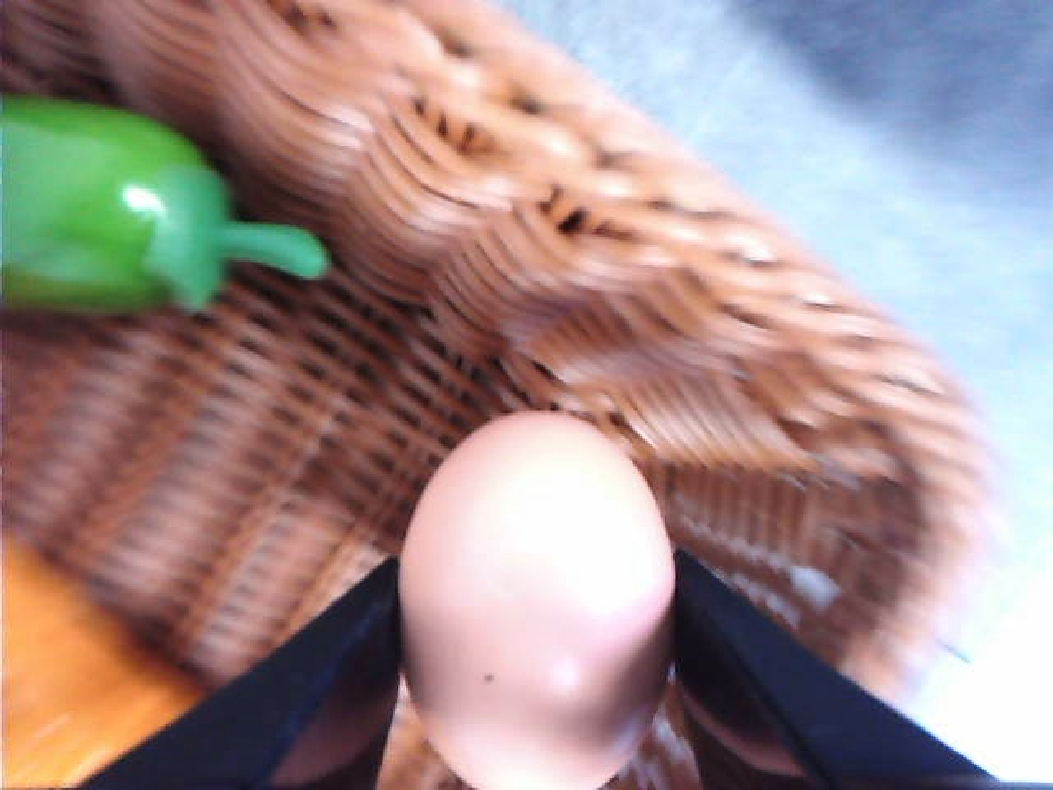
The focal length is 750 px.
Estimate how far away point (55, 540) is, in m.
0.144
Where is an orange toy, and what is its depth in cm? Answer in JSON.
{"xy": [58, 700], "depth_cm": 11.5}
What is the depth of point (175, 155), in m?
0.108
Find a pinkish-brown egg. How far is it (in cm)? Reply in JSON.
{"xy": [535, 594], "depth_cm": 8.8}
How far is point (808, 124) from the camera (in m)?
0.163
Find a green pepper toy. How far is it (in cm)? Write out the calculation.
Pixel: (115, 231)
Edges: (164, 127), (164, 305)
Apparent size = 305 - 127 = 178 px
True size ≈ 2.6 cm
Depth = focal length · true size / apparent size = 750 · 2.6 / 178 = 11.0 cm
